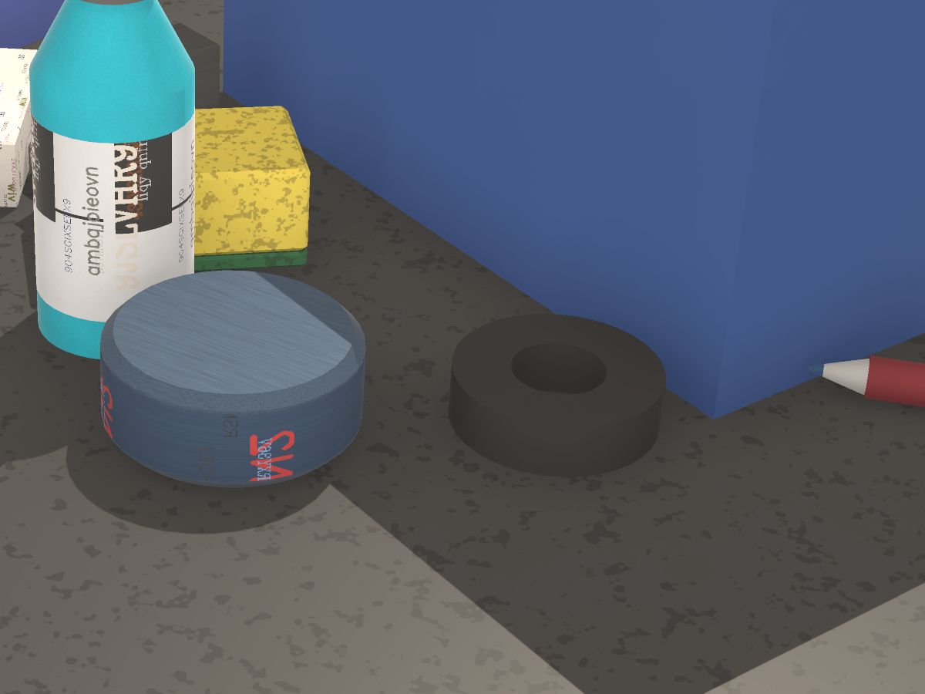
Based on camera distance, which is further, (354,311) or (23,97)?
(23,97)

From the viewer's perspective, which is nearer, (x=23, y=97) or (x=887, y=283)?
(x=887, y=283)

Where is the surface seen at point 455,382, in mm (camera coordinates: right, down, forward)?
(-2, 11, 752)

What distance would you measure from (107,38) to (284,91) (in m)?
0.205

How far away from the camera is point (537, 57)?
2.610 ft

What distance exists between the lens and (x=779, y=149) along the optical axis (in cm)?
73.2

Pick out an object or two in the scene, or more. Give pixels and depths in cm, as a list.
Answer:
- can (232, 378): 71.2 cm

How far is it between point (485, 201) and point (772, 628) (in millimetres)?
229

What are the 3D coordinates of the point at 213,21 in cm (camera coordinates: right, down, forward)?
(-11.2, -14.6, 103.2)

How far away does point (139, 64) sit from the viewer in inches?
28.93

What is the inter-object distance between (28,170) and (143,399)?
8.56 inches

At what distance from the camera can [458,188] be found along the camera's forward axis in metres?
0.855

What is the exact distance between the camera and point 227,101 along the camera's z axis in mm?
962

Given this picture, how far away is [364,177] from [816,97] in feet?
0.750

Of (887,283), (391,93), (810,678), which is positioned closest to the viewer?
(810,678)

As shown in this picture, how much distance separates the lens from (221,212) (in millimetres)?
827

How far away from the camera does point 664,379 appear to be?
0.759 m

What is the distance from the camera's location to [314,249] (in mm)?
858
